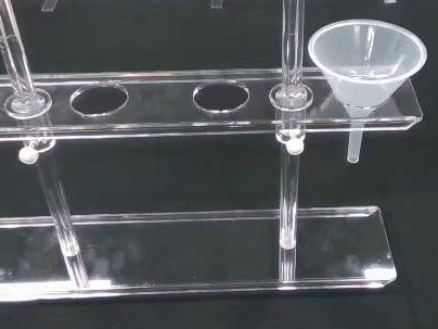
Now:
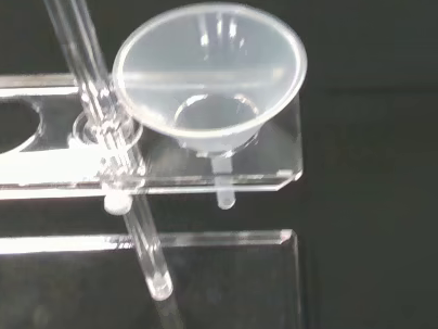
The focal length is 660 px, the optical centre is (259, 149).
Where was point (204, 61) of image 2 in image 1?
[352, 56]
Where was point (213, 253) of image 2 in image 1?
[319, 221]
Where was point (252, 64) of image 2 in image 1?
[383, 57]
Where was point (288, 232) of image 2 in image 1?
[374, 208]
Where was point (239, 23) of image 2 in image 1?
[376, 32]
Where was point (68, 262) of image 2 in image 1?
[213, 227]
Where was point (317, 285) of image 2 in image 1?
[400, 241]
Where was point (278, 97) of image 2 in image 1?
[408, 70]
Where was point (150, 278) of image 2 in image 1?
[285, 227]
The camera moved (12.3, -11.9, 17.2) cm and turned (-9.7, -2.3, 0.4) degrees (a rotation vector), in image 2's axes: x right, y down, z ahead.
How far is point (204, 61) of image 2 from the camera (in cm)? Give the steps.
In image 1: (352, 56)
Lens distortion: small
With the camera's turn undone = (352, 56) rotated by (9.7, 2.3, -0.4) degrees = (382, -64)
Shift in x = 382 - 204 = 178 px
Pixels from centre = 382 - 259 = 123 px
Depth = (focal length · move right - pixels from centre · move ahead) / shift = (660 · 12.3 - 123 · 17.2) / 178 = (8118 - 2115.6) / 178 = 6002.4 / 178 = 33.7 cm
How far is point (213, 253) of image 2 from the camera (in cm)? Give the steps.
In image 1: (319, 221)
Lens distortion: small
With the camera's turn undone = (319, 221) rotated by (9.7, 2.3, -0.4) degrees = (346, 108)
Shift in y = 108 - 253 = -145 px
Pixels from centre = 108 - 149 = -41 px
Depth = (focal length · move down - pixels from centre · move ahead) / shift = (660 · (-11.9) - (-41) · 17.2) / (-145) = (-7854 - (-705.2)) / (-145) = -7148.8 / (-145) = 49.3 cm
